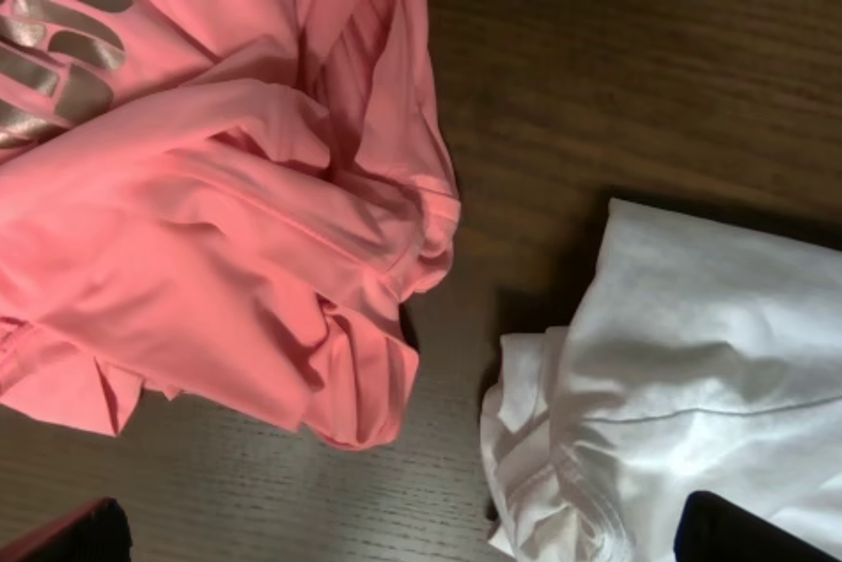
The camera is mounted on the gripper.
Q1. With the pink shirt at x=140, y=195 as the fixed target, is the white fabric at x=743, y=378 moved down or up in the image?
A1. Up.

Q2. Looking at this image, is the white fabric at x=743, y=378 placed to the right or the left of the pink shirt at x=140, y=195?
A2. Right.

